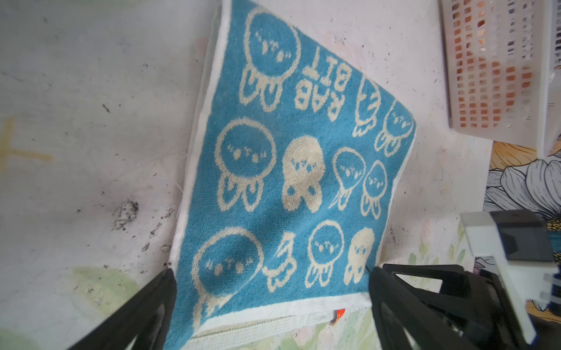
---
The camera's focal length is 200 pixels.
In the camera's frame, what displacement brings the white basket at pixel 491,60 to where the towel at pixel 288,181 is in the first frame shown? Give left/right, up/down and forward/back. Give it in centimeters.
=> left 28.5 cm, down 14.8 cm, back 9.8 cm
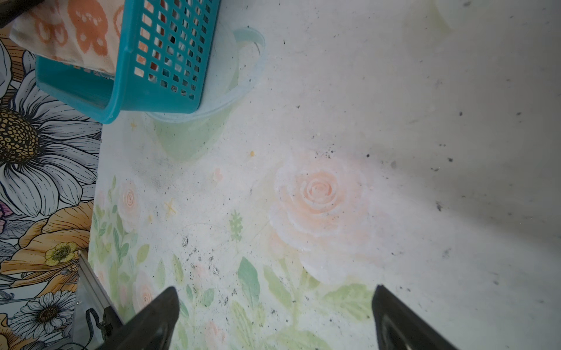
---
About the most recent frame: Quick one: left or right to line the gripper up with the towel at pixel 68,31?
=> left
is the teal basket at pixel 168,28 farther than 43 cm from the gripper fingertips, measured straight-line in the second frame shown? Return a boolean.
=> false
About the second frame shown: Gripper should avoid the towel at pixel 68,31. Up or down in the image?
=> down
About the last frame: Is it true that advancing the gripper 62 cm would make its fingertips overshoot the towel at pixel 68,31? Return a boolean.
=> true
